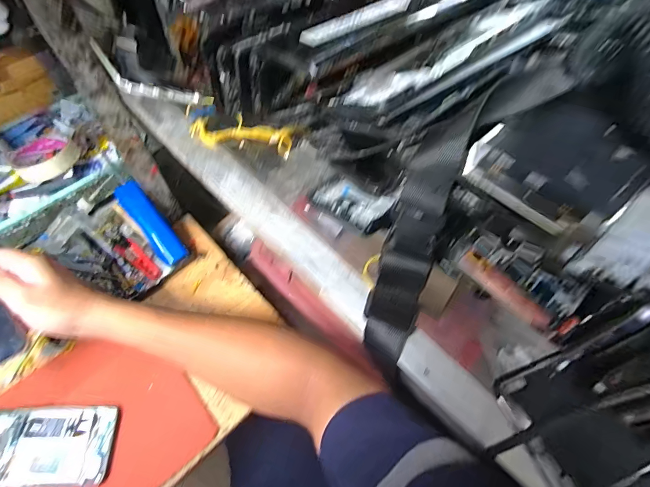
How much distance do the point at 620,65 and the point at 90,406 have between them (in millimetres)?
535

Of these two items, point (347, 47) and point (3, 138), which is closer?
point (347, 47)

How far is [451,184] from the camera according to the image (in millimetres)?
199

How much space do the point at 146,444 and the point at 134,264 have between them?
22.7 cm

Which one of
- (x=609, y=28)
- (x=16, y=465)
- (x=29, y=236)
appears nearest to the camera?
(x=609, y=28)

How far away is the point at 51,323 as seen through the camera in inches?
12.83

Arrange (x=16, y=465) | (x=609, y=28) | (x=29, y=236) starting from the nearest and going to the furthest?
(x=609, y=28), (x=16, y=465), (x=29, y=236)

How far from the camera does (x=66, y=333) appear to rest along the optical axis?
33.5 centimetres

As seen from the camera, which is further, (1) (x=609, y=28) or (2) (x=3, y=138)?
(2) (x=3, y=138)

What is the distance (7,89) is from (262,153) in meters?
0.486

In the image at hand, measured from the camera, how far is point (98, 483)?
1.193ft

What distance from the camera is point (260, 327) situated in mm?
394

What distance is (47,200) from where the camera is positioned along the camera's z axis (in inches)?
18.56

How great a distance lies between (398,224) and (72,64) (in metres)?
0.337

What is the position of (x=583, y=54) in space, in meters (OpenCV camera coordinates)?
(0.125, -0.092, 0.180)

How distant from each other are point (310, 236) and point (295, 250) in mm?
15

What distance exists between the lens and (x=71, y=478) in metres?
0.361

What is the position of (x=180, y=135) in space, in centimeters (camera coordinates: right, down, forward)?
(-13.4, -9.9, 31.8)

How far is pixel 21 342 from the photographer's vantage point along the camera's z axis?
0.345 m

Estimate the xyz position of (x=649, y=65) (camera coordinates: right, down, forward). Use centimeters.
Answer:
(14.2, -7.9, 16.5)

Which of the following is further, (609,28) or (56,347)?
(56,347)

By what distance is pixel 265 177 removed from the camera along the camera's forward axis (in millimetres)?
299

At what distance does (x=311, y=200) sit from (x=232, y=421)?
0.282 meters
